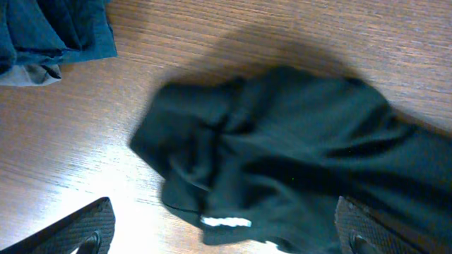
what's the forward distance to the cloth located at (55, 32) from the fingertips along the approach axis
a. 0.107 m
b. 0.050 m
a
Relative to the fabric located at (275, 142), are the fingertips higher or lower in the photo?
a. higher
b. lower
b
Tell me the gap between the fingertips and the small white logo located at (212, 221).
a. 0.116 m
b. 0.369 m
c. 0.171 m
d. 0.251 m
c
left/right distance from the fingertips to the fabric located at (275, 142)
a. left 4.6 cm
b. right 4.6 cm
b
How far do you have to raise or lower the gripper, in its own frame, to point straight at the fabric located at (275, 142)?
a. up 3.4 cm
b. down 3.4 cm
b
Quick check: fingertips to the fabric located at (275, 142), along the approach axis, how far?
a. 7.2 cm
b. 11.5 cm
b
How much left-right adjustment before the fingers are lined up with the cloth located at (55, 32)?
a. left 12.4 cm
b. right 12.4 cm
a
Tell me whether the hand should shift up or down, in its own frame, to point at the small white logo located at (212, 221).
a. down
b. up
a
